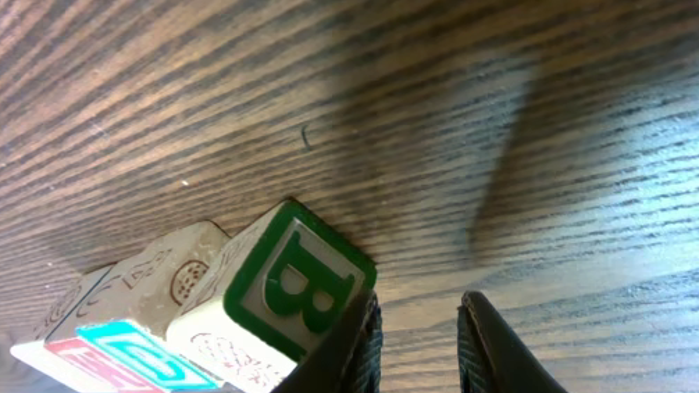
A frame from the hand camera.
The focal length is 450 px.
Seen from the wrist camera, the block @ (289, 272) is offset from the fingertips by 3 centimetres left.
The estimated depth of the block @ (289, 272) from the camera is 10 centimetres.
